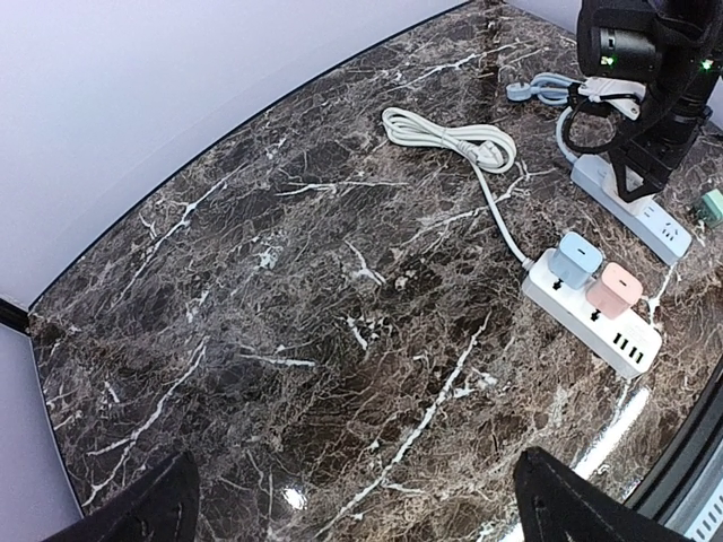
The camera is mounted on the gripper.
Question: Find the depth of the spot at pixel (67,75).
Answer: 0.362 meters.

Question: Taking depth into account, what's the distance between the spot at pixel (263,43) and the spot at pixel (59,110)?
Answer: 0.321 meters.

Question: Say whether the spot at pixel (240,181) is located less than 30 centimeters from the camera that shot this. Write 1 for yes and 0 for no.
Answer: 0

